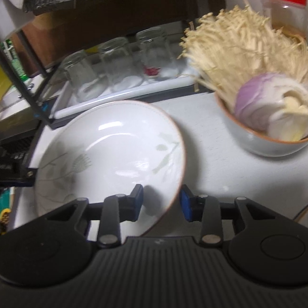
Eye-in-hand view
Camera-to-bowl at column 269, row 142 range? around 11.6 cm
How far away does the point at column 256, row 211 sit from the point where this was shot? around 7.2 cm
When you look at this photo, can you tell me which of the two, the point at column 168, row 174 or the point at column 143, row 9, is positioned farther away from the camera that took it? the point at column 143, row 9
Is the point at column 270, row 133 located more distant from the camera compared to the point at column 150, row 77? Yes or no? no
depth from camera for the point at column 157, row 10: around 20.3 cm
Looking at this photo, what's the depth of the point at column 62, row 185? around 20.3 cm
